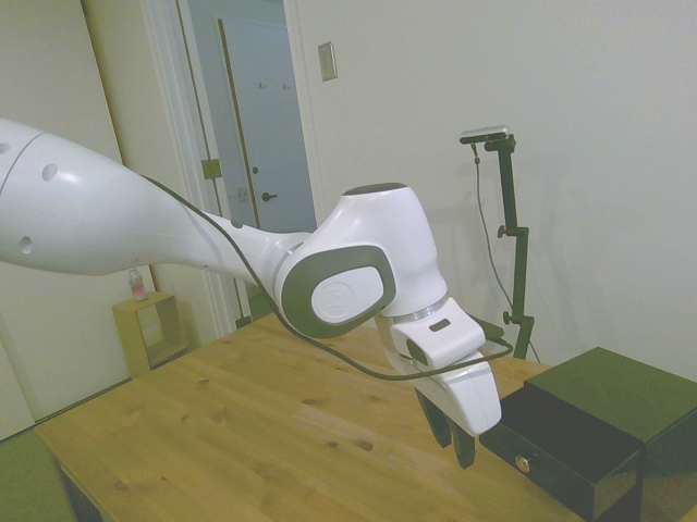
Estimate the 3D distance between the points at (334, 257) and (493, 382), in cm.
19.4
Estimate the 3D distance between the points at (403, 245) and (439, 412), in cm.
25.4
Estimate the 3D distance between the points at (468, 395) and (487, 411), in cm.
2.7
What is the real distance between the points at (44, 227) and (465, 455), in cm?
46.8
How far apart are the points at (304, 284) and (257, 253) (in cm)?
12.6
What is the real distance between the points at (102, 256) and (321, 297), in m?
0.18
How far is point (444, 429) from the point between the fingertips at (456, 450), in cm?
3.0
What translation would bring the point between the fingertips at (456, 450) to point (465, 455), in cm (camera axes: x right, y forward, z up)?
-0.1, -4.2, 1.4
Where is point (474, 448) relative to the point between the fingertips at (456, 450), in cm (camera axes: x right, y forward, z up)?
1.0, -3.9, 2.0
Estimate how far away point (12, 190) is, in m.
0.30
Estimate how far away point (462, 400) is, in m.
0.40
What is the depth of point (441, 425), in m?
0.55
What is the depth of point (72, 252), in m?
0.32
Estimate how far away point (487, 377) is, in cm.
40.7
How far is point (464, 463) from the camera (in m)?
0.49
